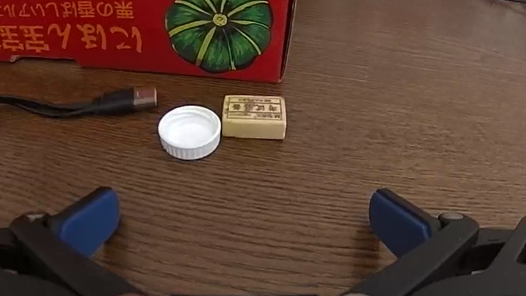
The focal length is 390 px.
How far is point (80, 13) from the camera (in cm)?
21.2
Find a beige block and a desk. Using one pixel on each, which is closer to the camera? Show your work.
Beige block: at (255, 123), depth ≈ 18.8 cm
Desk: at (400, 120), depth ≈ 21.0 cm
Compare the depths: 18.8 < 21.0
Closer: beige block
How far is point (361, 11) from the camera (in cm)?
32.5
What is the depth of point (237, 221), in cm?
15.6
